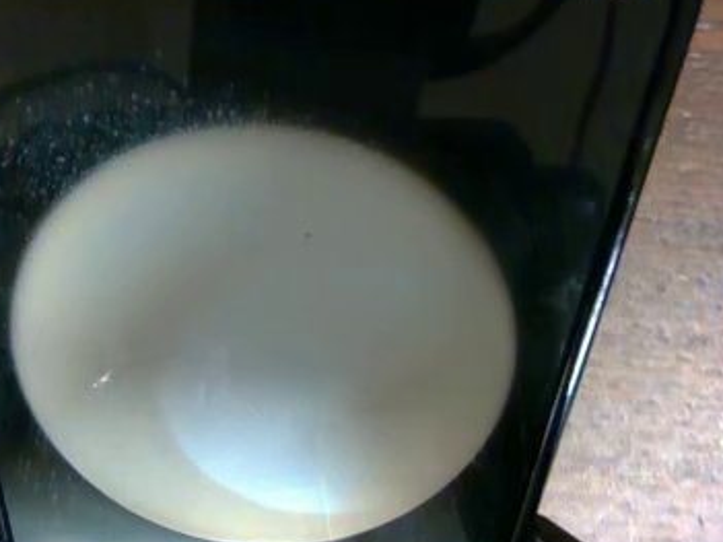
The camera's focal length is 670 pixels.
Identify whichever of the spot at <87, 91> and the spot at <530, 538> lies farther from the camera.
the spot at <530, 538>
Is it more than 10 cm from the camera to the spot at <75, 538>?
nope
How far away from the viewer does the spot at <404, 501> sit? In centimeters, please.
approximately 8.3 cm
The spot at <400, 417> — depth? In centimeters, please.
approximately 7.8 cm
